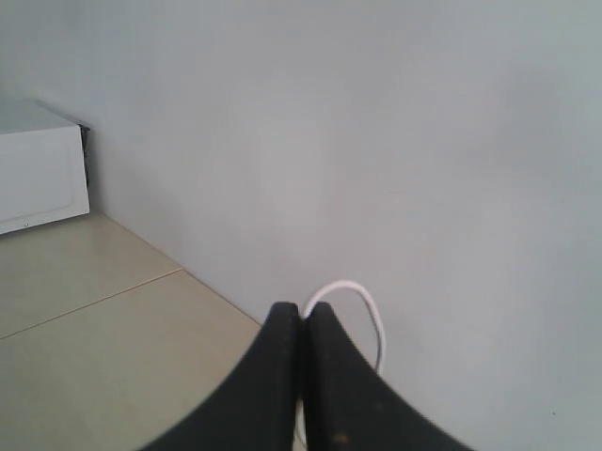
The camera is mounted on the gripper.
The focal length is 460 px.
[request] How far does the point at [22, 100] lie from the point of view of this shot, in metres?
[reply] 1.486m
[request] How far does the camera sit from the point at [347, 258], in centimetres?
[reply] 69.5cm
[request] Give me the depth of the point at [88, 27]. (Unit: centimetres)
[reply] 109.2cm
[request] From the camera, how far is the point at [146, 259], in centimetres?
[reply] 110.3cm
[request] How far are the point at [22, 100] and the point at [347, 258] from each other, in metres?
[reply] 1.307m
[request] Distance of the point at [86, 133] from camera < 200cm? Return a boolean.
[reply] true
